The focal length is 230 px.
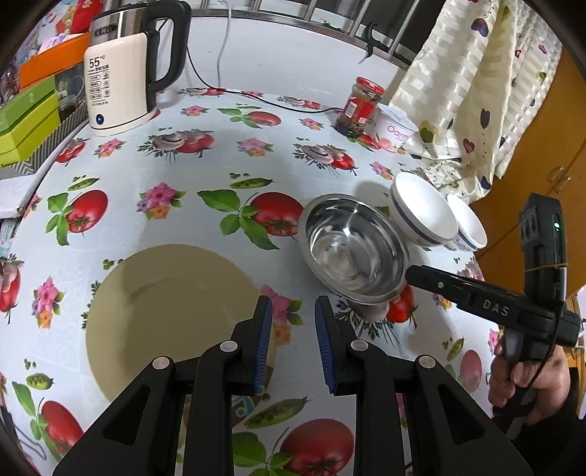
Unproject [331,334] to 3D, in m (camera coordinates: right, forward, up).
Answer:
(0.016, 0.086, -0.036)

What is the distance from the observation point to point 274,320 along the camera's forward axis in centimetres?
19.2

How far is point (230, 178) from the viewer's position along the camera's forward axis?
10.66 inches

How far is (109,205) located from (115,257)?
75 millimetres

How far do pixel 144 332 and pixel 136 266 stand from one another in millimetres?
53

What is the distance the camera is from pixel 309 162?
1.106ft

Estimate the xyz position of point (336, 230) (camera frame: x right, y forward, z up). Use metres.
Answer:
(0.053, 0.263, 0.018)

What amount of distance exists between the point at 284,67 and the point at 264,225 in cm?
54.4

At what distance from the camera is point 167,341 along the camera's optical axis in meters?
0.14

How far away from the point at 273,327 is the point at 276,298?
2.8 cm

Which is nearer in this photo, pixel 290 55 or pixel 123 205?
pixel 123 205

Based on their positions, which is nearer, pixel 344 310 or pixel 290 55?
pixel 344 310

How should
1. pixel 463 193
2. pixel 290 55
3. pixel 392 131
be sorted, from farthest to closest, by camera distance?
pixel 463 193 > pixel 290 55 > pixel 392 131

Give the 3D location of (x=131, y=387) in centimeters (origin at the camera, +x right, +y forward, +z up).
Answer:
(-5.4, 5.0, -4.8)

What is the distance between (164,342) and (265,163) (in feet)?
0.85

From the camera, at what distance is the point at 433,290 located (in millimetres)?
165

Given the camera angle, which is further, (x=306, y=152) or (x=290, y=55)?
(x=290, y=55)

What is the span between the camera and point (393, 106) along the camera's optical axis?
0.55 meters

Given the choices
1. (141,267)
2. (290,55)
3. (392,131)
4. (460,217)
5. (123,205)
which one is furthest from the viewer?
(290,55)

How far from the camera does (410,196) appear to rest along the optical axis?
284 mm

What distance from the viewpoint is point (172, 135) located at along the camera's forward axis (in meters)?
0.29

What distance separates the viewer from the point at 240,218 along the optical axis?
0.24 metres

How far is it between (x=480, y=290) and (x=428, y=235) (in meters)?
0.12
